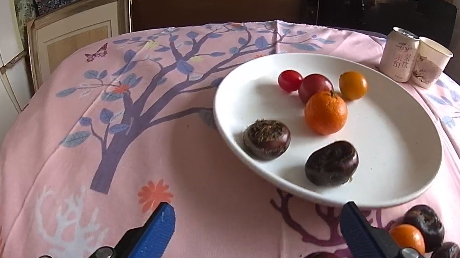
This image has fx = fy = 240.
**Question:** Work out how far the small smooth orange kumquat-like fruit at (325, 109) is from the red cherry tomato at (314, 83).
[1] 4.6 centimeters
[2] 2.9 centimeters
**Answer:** 1

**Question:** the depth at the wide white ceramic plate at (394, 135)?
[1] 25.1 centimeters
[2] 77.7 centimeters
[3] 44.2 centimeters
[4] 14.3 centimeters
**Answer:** 1

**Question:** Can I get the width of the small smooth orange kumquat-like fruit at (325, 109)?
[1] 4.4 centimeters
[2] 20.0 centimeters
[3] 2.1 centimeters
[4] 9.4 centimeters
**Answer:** 1

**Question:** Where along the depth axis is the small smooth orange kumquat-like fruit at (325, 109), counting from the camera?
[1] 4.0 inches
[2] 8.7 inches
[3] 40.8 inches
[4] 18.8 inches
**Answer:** 2

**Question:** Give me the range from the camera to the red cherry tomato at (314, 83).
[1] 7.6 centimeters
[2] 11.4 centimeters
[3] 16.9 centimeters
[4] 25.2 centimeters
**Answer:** 4

